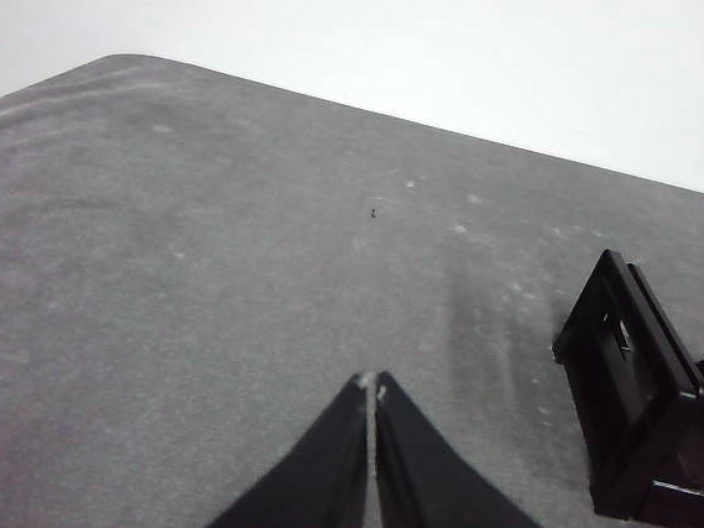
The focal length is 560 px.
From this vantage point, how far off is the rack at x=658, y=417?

23.0 centimetres

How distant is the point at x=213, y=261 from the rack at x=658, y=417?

26.4 centimetres

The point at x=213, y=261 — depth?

36.7 centimetres

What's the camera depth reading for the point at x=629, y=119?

65.8 centimetres

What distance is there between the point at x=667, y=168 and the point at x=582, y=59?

17.7 centimetres

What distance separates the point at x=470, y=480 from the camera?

8.0 centimetres

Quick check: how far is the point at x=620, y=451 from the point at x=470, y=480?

21.1 centimetres

